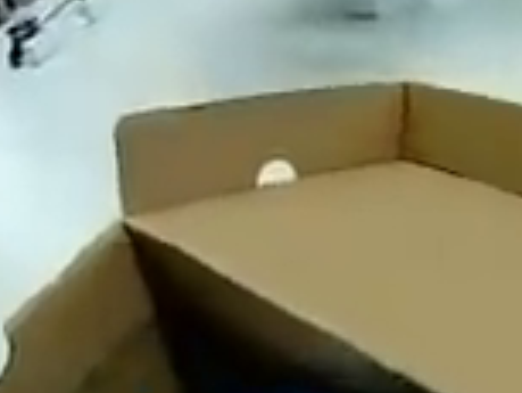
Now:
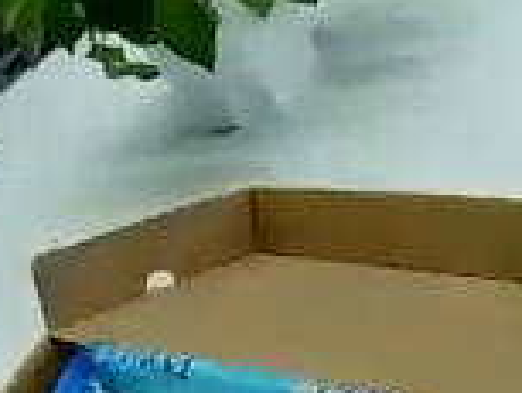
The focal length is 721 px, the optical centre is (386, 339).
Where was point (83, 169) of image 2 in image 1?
[197, 29]
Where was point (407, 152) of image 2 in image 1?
out of view
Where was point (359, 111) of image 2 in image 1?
out of view
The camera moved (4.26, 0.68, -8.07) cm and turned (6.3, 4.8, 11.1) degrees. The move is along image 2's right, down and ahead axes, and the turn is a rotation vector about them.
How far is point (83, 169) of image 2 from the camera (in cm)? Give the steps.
Same point in image 1: (197, 29)
Lens distortion: too large to triangulate
Depth by eye ~ 77.0 cm
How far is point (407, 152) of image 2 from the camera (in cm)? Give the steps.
Same point in image 1: out of view, so can't triangulate
Depth by eye ~ 49.3 cm
